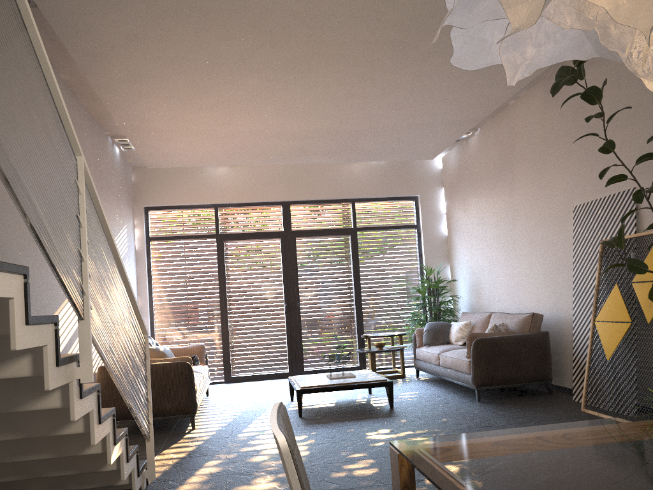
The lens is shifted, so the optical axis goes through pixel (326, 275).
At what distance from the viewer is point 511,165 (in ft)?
23.9

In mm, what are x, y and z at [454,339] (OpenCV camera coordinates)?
(1738, 865, 7676)

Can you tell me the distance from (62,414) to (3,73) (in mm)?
1642

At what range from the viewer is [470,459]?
1.54 metres

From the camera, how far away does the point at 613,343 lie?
5.03 metres

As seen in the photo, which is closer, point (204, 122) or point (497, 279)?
point (204, 122)

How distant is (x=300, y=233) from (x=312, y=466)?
570 centimetres

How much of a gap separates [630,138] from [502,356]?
2.50m

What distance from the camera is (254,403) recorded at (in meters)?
6.97

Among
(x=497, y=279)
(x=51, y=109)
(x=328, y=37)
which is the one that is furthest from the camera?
(x=497, y=279)

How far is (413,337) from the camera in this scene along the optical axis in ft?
27.2

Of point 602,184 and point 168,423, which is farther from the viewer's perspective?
point 168,423

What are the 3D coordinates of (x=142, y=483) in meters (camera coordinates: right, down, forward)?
(-1.24, 1.40, 3.80)

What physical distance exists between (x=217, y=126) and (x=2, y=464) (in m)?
4.73

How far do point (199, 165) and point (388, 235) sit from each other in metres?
3.34

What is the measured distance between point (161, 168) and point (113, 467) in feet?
21.5

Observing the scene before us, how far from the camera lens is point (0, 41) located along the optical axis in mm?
1706

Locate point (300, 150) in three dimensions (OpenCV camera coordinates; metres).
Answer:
(-0.38, -1.83, 8.25)

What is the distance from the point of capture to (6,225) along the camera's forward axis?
400 cm

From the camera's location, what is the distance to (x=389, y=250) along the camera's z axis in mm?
9672

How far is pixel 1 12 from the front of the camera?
173cm

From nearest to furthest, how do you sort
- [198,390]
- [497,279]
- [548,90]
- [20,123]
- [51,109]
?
[20,123]
[51,109]
[198,390]
[548,90]
[497,279]

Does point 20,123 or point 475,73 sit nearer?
point 20,123
